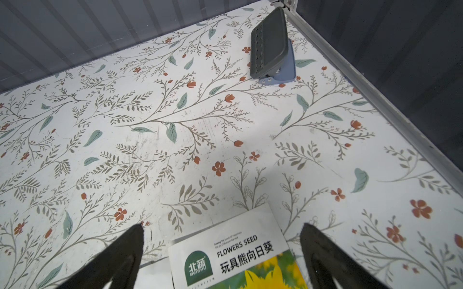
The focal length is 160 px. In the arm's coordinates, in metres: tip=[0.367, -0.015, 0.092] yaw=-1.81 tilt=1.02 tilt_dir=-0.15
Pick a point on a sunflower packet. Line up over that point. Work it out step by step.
Sunflower packet: pixel (238, 255)
Spot straight below the gripper: (236, 239)
Offset right in the image: about 0.002 m
Offset up in the image: about -0.012 m
Image right, in the arm's axes = (cos(yaw), sin(yaw)) = (cos(-1.81), sin(-1.81)) = (-0.237, -0.972)
Image up, in the arm's axes = (-sin(yaw), cos(yaw)) = (0.972, -0.237)
Move = offset right * image right + offset up * image up = 0.002 * (-0.237, -0.972) + (-0.012) * (0.972, -0.237) = (-0.012, 0.001) m
New position = tip + move = (0.367, -0.015) + (-0.012, 0.001) = (0.355, -0.014) m
Distance to move = sqrt((-0.012)^2 + 0.001^2) = 0.012 m
Lined up to begin with (within 0.02 m)? 0.012 < 0.02, so yes
